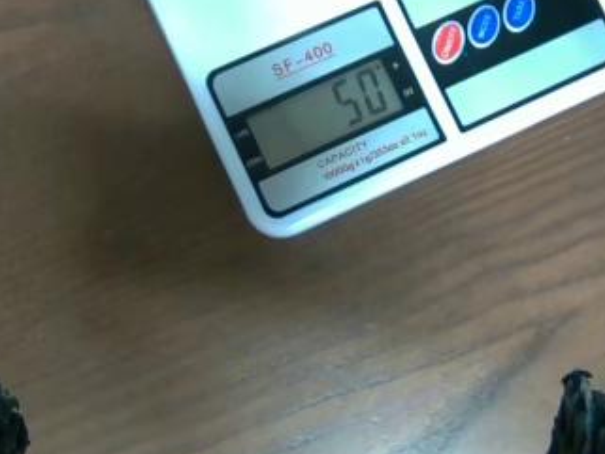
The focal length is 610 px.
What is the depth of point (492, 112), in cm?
21.5
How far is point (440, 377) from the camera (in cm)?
21.2
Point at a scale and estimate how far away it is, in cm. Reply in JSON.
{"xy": [385, 10], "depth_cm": 21.6}
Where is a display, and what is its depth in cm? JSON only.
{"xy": [351, 102], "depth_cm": 21.2}
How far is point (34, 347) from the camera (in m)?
0.214
